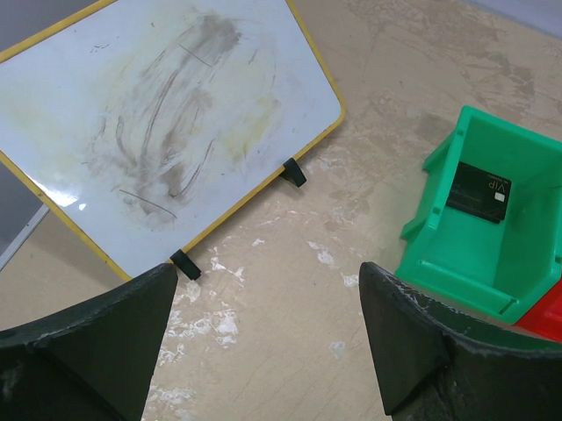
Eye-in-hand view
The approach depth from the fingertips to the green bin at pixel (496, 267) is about 121 mm.
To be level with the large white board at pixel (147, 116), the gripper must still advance 187 mm.
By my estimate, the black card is 390 mm from the camera.
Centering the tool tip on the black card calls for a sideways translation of 232 mm right.
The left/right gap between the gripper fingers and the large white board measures 113 mm left.
